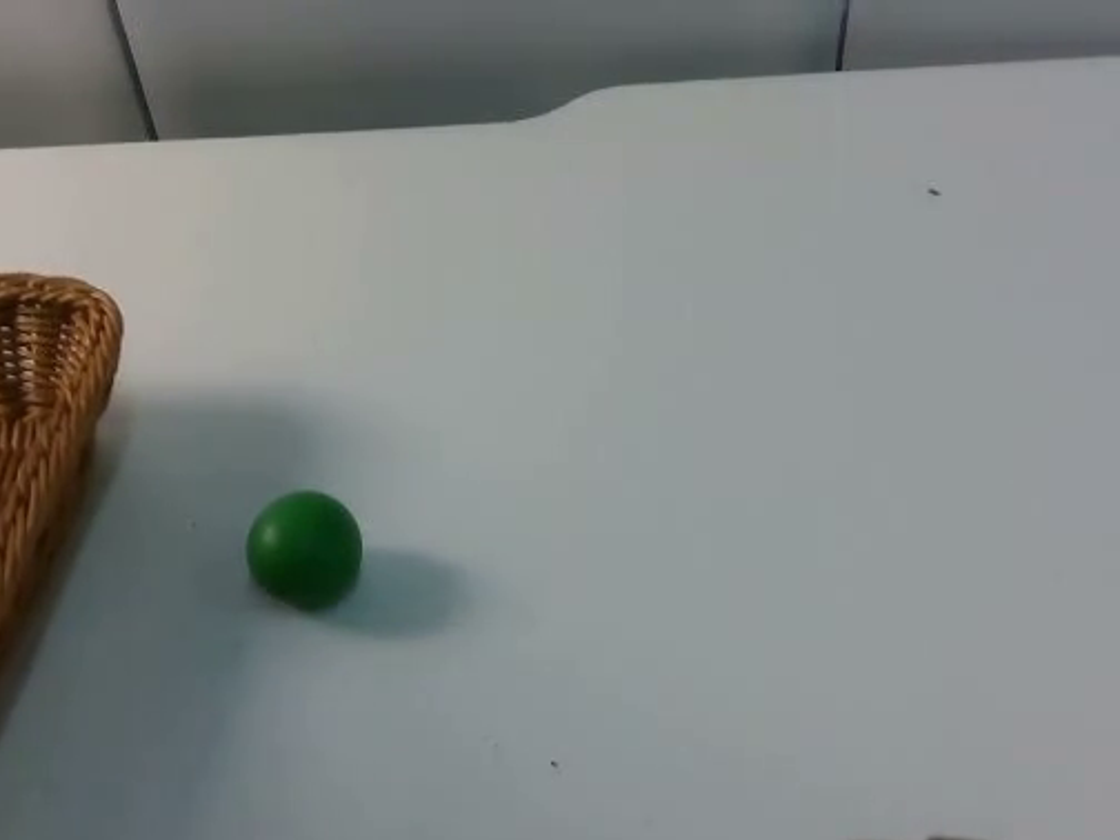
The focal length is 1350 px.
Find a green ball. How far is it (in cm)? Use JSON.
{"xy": [303, 543], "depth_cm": 50.0}
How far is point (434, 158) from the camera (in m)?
0.72
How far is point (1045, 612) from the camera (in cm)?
48.3
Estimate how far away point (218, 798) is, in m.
0.47
